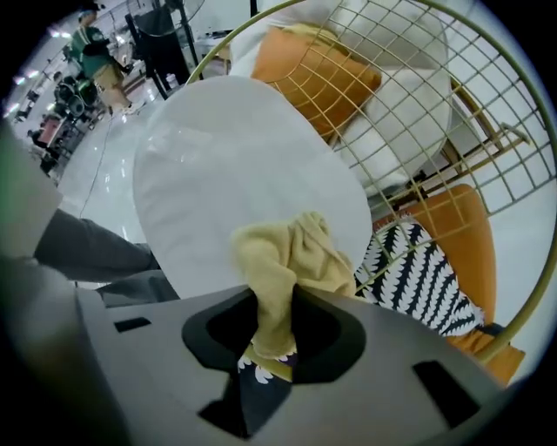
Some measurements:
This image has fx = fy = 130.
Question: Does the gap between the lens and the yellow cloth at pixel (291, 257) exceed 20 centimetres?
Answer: no

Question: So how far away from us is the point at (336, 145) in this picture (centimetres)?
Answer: about 46.2 centimetres

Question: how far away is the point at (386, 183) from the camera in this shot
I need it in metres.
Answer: about 0.335 metres

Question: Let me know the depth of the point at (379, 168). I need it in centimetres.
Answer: about 33.2 centimetres

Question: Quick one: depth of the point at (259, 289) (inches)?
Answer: about 3.3 inches

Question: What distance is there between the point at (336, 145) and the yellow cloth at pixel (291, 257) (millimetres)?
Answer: about 543 millimetres

